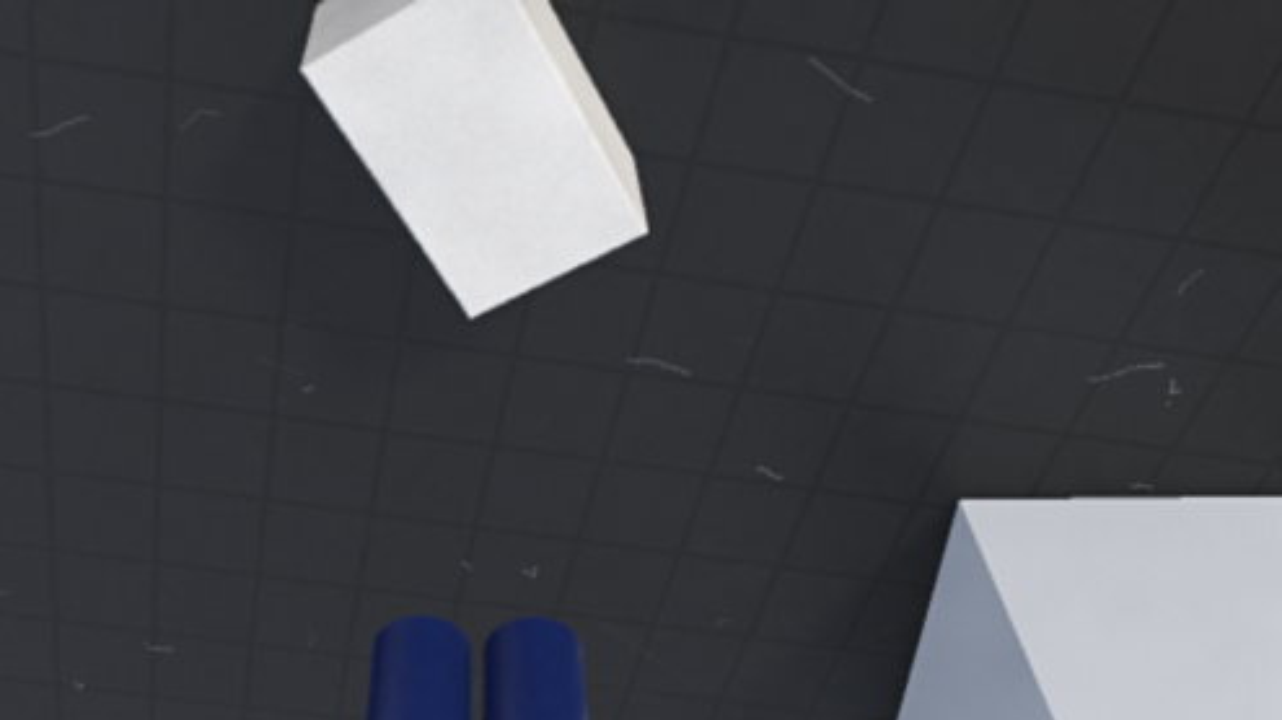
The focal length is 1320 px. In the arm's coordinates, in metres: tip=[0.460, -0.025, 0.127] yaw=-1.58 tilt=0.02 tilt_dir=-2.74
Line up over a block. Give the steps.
Block: at (477, 135)
Spot straight below the gripper: (477, 154)
Gap right in the picture ≈ 0.000 m
Gap up in the picture ≈ 0.003 m
Picture right, in the arm's axes = (cos(yaw), sin(yaw)) = (cos(-1.58), sin(-1.58)) = (-0.009, -1.000)
Picture up, in the arm's axes = (-sin(yaw), cos(yaw)) = (1.000, -0.009)
Move = gap right × picture right + gap up × picture up = 0.000 × (-0.009, -1.000) + 0.003 × (1.000, -0.009) = (0.003, 0.000) m
Target = tip + move = (0.460, -0.025) + (0.003, 0.000) = (0.463, -0.025) m
Length of the move = √(0.003² + 0.000²) = 0.003 m
Lined up to begin with (within 0.02 m)? 0.003 < 0.02, so yes
